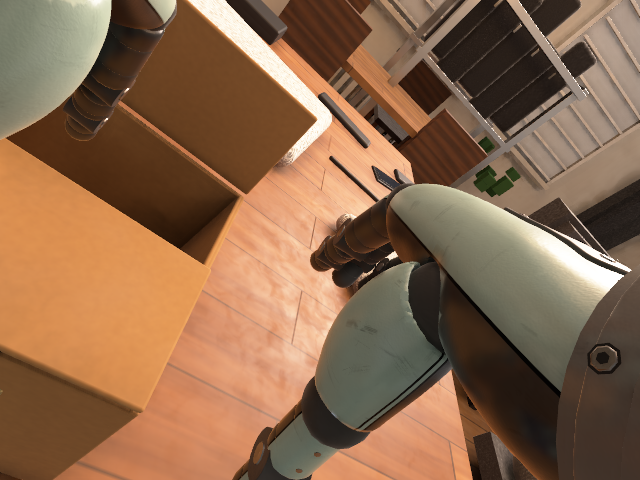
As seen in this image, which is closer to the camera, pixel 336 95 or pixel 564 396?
pixel 564 396

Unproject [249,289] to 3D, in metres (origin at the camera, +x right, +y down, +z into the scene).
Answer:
(-0.094, 0.066, 0.501)

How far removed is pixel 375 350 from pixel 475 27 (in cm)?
262.8

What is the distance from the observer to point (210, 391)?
0.383 metres

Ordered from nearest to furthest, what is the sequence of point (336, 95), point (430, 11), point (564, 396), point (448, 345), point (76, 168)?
point (564, 396) → point (448, 345) → point (76, 168) → point (336, 95) → point (430, 11)

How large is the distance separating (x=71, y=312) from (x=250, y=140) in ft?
0.582

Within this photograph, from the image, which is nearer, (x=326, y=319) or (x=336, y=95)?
(x=326, y=319)

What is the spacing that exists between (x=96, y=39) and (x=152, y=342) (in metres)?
0.158

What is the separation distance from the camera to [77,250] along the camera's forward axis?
199 millimetres

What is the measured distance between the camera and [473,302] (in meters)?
0.072

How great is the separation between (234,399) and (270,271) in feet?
0.647

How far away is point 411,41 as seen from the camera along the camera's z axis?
253.6 centimetres

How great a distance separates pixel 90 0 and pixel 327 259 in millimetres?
147

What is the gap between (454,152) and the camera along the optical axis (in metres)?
2.047

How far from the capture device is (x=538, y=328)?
60mm

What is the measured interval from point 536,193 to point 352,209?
3657 mm

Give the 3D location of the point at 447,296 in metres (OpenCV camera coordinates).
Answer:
(0.027, 0.012, 0.079)

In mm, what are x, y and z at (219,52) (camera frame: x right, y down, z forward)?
(-69, -129, 258)

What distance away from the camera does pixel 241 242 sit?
0.543 m

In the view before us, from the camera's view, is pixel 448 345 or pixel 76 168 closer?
pixel 448 345

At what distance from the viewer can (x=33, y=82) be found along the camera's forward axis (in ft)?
0.244

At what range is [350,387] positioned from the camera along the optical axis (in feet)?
0.312

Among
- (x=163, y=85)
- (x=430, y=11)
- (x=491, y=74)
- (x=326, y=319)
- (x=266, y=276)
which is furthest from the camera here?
(x=430, y=11)
